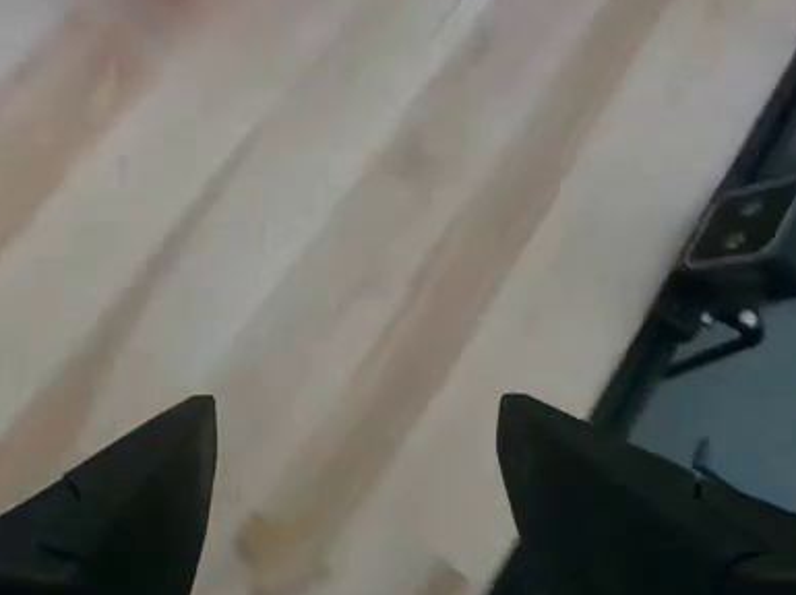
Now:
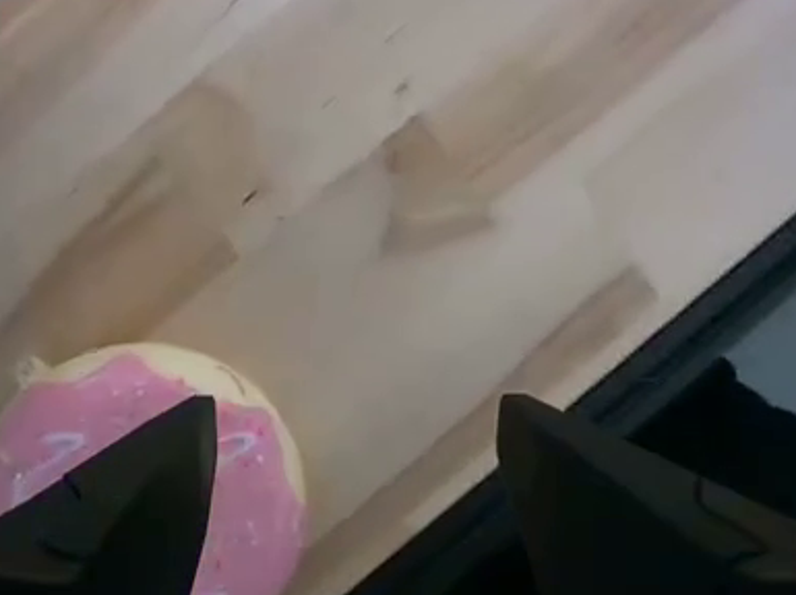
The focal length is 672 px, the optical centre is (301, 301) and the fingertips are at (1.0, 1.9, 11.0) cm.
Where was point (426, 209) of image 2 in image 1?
[277, 576]
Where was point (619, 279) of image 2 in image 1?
[436, 575]
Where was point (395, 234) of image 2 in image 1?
out of view
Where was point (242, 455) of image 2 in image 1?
out of view
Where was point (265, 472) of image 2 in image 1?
out of view
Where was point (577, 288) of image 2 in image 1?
[408, 593]
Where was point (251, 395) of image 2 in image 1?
out of view
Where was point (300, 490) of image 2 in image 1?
out of view
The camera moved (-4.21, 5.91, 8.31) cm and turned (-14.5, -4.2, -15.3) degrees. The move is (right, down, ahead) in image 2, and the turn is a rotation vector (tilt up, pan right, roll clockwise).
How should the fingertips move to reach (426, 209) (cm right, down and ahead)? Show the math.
Same point in image 1: (277, 576)
Lens distortion: small
With the camera's turn undone = (277, 576) rotated by (14.5, 4.2, 15.3) degrees = (281, 385)
Shift in y = 385 - 209 = 176 px
Pixels from centre = 385 - 301 = 84 px
Depth = (focal length · move down - pixels from centre · move ahead) / shift = (672 · 5.91 - 84 · 8.31) / 176 = (3971.52 - 698.04) / 176 = 3273.48 / 176 = 18.6 cm
Right of the camera = (x - centre x) · depth / focal length = (426 - 301) · 18.6 / 672 = 3.5 cm
Down from the camera = (y - centre y) · depth / focal length = (209 - 301) · 18.6 / 672 = -2.5 cm
From the fingertips = (right, down, depth) - fingertips = (3.5, -2.5, 18.6) - (1.0, 1.9, 11.0) = (2.5, -4.4, 7.6) cm
Between the fingers? no
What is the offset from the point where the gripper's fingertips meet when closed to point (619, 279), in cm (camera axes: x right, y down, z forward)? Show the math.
Same point in image 1: (436, 575)
Lens distortion: small
With the camera's turn undone = (436, 575) rotated by (14.5, 4.2, 15.3) degrees = (425, 426)
Shift in x = 425 - 619 = -194 px
Pixels from centre = 425 - 301 = 124 px
Depth = (focal length · move right - pixels from centre · move ahead) / shift = (672 · (-4.21) - 124 · 8.31) / (-194) = (-2829.12 - 1030.44) / (-194) = -3859.56 / (-194) = 19.9 cm
Right of the camera = (x - centre x) · depth / focal length = (619 - 301) · 19.9 / 672 = 9.4 cm
Down from the camera = (y - centre y) · depth / focal length = (279 - 301) · 19.9 / 672 = -0.7 cm
From the fingertips = (right, down, depth) - fingertips = (9.4, -0.7, 19.9) - (1.0, 1.9, 11.0) = (8.4, -2.6, 8.9) cm
Between the fingers? no
